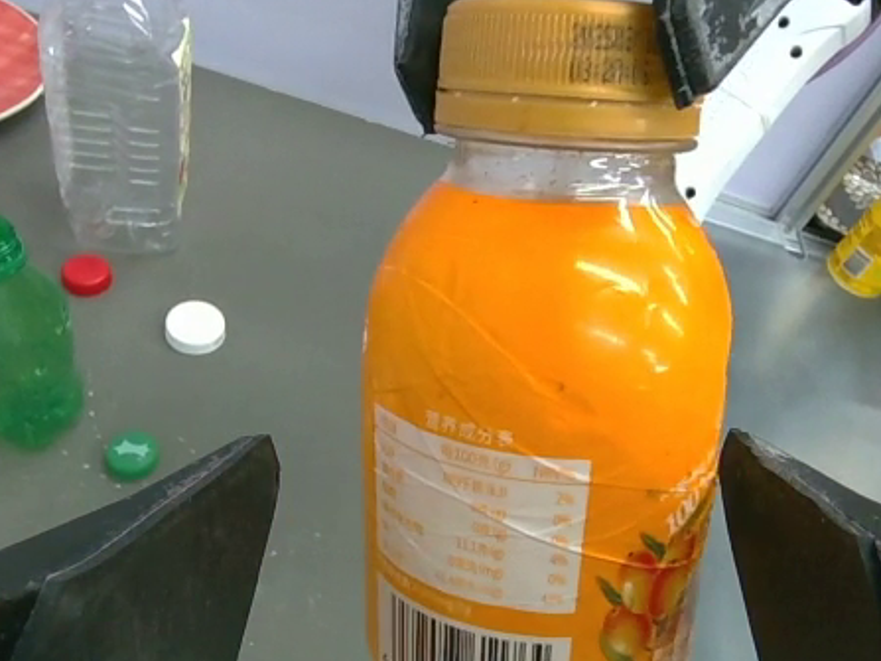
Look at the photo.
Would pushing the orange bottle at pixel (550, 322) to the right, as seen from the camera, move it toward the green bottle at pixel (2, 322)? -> no
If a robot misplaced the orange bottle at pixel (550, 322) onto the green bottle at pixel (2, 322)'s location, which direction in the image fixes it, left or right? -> right
